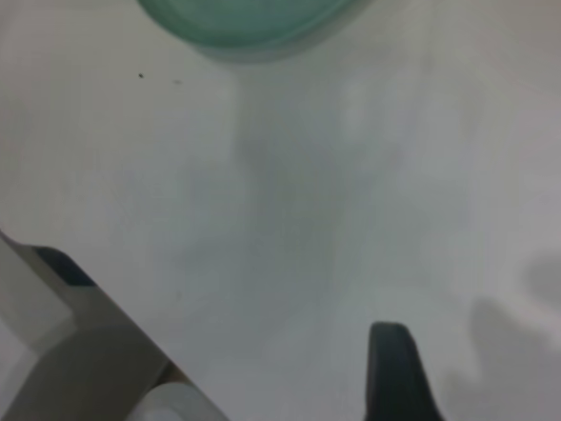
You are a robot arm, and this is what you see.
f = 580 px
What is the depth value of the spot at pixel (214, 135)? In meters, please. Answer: Its depth is about 0.376 m.
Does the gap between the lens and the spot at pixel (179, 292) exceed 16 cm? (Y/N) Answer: Y.
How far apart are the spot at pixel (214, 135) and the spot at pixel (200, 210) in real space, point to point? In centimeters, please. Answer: roughly 5.0 cm
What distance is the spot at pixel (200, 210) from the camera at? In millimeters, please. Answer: Its depth is about 372 mm.
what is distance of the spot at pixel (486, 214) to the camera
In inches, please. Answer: Somewhere near 12.0 in.
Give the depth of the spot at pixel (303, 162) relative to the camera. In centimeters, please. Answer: Approximately 34.9 cm.
